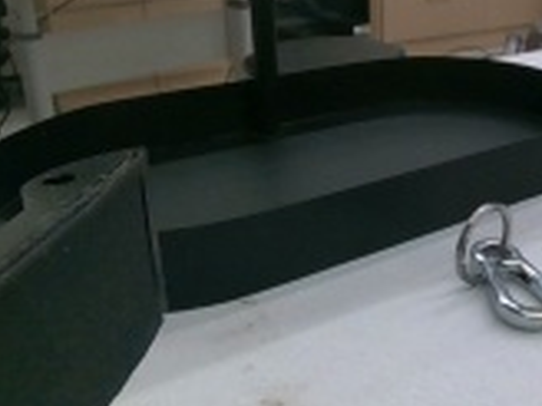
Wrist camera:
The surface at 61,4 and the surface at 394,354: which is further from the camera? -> surface at 61,4
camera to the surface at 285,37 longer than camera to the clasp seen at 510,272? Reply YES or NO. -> YES
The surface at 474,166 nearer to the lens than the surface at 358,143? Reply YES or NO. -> YES
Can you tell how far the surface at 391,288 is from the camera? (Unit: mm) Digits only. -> 251
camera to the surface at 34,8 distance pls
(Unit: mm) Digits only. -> 1676
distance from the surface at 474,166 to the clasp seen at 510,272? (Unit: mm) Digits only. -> 53
